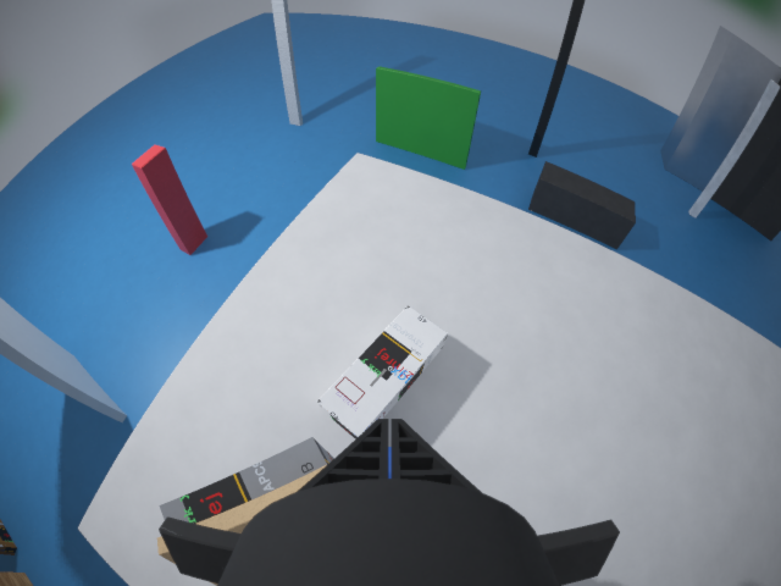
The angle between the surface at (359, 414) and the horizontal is 0°.
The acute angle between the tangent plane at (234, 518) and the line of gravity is 63°.
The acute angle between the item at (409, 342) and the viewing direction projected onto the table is 37°.
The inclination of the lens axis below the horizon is 57°.
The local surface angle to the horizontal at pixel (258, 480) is 0°.
